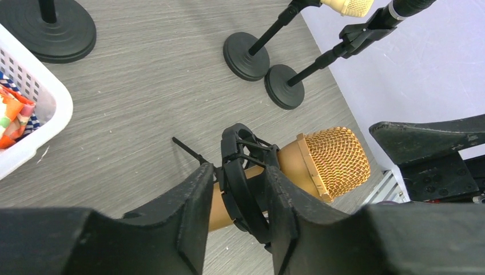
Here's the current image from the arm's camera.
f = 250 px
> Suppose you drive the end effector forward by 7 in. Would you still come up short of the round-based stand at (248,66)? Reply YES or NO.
YES
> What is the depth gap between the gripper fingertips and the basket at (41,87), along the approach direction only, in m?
0.119
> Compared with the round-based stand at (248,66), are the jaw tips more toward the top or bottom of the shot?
bottom
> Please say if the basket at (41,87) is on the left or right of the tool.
left
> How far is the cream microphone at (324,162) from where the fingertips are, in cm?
5.2
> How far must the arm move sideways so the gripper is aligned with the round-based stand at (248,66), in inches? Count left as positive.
-0.6
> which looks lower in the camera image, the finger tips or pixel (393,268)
pixel (393,268)
